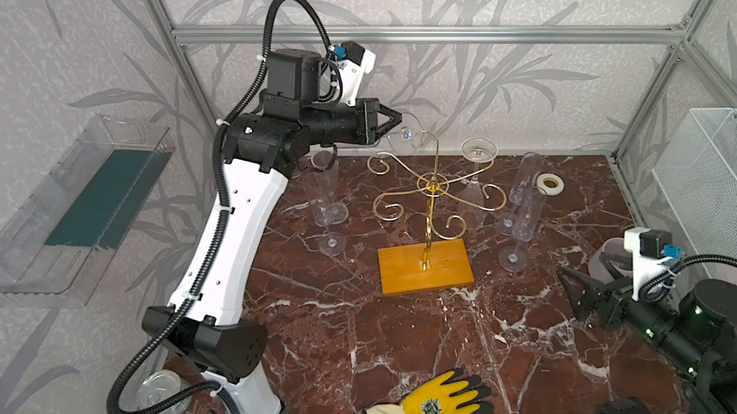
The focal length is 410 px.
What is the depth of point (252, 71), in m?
1.066
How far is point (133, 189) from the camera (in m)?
0.671
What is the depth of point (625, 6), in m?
0.942
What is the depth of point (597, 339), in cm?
88.6
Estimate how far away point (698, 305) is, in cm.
45.3
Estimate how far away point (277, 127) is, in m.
0.481
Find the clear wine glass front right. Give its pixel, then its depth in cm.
(512, 258), 100.1 cm
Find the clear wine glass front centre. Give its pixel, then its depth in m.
(523, 196), 1.001 m
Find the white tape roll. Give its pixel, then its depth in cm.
(555, 191), 115.2 cm
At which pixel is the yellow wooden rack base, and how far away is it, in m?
(413, 267), 0.982 m
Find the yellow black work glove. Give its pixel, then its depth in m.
(455, 398), 0.795 m
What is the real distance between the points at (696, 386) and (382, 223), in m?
0.745
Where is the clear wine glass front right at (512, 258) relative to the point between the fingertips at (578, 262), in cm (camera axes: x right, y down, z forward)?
-1.1, 5.3, 35.5
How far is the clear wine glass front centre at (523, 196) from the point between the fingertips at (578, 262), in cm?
36.9
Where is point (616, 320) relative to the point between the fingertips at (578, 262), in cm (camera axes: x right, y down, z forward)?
1.9, 6.7, -7.9
